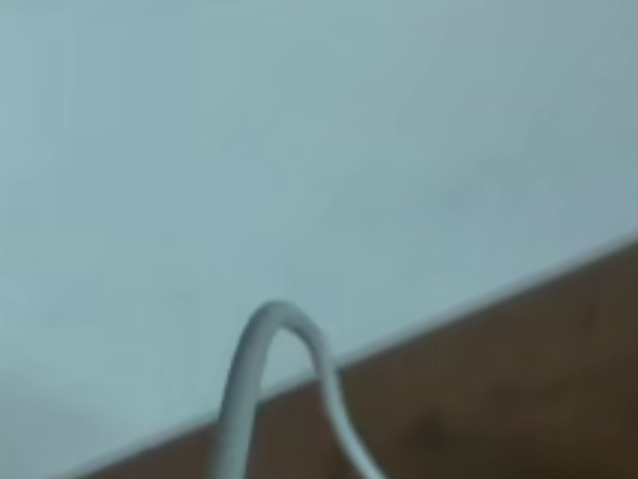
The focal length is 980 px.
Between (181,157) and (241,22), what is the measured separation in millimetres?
77

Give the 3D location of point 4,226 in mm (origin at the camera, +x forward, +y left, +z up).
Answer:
(456, 153, 7)

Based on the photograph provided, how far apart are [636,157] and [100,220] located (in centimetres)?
47.9

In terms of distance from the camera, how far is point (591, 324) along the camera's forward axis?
0.810 metres

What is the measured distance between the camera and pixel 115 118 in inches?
18.03

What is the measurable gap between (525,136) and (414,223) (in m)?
0.099

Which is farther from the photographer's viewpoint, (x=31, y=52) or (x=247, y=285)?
(x=247, y=285)

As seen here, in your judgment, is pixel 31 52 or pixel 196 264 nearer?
pixel 31 52

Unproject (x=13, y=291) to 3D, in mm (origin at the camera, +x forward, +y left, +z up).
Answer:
(485, 157, -27)

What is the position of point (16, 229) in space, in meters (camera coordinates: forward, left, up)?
(0.461, 0.148, 0.005)

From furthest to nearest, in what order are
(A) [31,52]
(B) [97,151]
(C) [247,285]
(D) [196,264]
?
1. (C) [247,285]
2. (D) [196,264]
3. (B) [97,151]
4. (A) [31,52]

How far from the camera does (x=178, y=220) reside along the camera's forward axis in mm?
526

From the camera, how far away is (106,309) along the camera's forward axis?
0.534m

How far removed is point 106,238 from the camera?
1.643ft

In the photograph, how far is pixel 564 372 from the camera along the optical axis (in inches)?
30.10

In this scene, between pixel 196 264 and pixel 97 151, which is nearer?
pixel 97 151

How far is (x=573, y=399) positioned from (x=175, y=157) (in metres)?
0.391

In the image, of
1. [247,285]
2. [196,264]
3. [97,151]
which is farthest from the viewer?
[247,285]

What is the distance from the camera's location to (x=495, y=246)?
2.471 ft

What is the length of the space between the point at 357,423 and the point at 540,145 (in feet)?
0.766

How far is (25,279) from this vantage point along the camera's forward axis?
19.12 inches

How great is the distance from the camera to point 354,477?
0.649 metres

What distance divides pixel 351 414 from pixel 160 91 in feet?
1.033
